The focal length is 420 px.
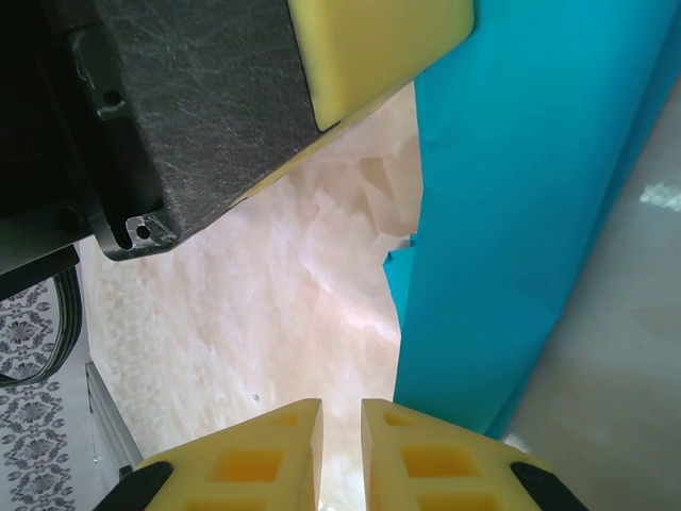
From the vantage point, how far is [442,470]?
72mm

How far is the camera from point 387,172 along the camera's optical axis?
0.113 m

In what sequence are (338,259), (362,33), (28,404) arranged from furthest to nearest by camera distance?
(28,404) → (338,259) → (362,33)

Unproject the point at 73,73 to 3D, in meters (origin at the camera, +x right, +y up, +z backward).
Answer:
(-0.043, 0.030, -0.067)

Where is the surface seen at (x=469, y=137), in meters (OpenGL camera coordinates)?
(0.025, 0.024, -0.082)

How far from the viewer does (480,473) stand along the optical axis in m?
0.061

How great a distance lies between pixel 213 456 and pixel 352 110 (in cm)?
5.9

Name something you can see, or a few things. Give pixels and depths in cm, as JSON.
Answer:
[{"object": "paper", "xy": [511, 213], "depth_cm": 8.2}]

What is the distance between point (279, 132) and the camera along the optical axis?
64 mm

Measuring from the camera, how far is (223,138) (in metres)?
0.066

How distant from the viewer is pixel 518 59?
0.073 m

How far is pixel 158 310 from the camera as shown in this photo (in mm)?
287

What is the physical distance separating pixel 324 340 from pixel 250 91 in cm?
9.7

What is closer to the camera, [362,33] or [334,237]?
[362,33]

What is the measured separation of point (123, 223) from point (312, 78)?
4.6 centimetres

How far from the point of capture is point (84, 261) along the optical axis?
0.493 meters

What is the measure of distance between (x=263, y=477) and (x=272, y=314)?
0.099m

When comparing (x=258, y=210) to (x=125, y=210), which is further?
(x=258, y=210)
